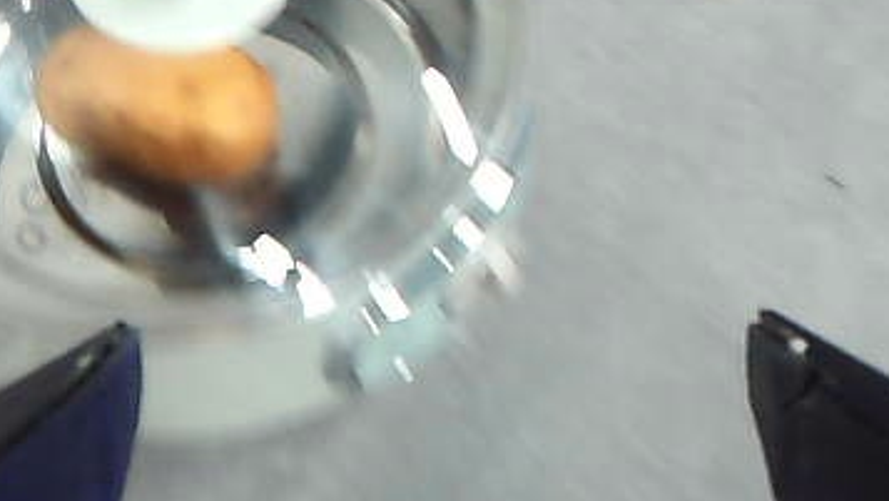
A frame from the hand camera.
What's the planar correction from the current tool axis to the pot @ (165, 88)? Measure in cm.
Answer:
It's 10.0 cm left and 5.8 cm down in the gripper's frame.
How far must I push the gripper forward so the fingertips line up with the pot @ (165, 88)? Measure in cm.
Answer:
Still 27.0 cm.
